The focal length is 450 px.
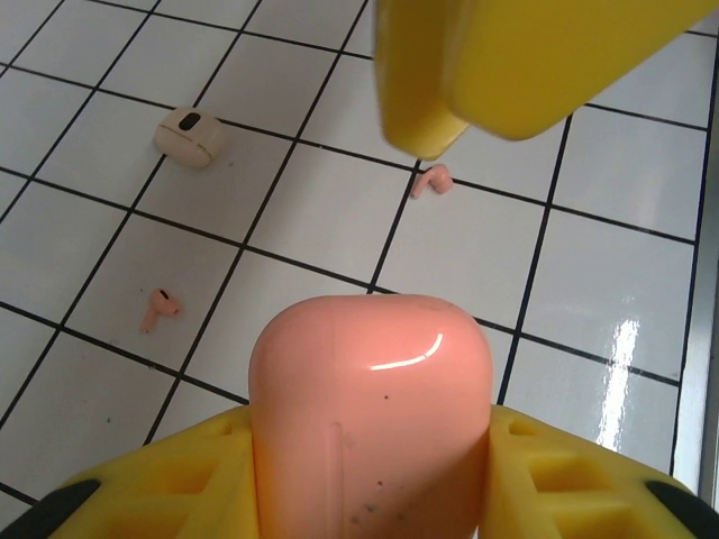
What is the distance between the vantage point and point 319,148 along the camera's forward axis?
35.4 centimetres

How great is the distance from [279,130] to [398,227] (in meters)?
0.132

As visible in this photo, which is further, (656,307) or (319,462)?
(656,307)

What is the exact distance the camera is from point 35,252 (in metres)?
0.339

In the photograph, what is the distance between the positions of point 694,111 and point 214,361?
1.324 feet

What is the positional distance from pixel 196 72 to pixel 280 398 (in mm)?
404

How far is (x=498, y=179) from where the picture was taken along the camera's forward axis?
0.331m

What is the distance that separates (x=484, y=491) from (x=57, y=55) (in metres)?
0.520

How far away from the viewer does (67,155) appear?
1.220ft

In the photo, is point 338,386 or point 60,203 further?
point 60,203

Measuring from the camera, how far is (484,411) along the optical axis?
76mm

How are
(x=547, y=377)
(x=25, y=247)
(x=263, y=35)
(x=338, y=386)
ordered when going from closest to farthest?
(x=338, y=386) → (x=547, y=377) → (x=25, y=247) → (x=263, y=35)

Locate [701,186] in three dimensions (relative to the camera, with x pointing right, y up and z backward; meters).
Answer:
(0.248, 0.061, -0.316)

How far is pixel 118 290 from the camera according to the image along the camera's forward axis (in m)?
0.321

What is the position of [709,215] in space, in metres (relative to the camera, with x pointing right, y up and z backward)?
(0.245, 0.040, -0.306)

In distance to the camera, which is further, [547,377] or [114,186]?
[114,186]

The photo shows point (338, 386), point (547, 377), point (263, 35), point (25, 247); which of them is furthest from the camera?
point (263, 35)

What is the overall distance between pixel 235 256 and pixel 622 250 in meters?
0.272

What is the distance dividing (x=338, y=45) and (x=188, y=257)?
23.0cm

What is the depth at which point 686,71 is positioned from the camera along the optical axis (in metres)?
0.355

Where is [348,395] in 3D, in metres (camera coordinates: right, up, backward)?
(-0.001, -0.019, -0.070)

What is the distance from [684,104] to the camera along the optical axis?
0.343m

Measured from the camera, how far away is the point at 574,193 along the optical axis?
1.056 feet
